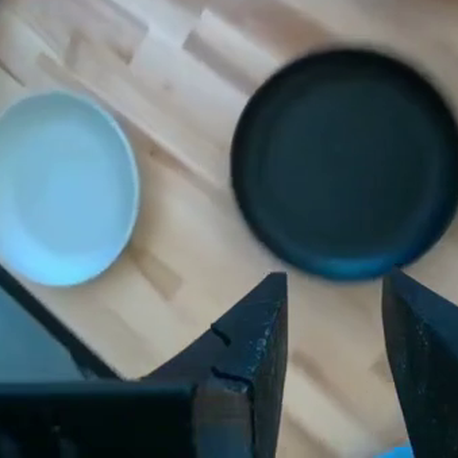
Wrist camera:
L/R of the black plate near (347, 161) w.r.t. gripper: Right
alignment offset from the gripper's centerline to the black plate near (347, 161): 1.4 in to the right, then 1.3 in down
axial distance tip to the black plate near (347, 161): 10.9 in
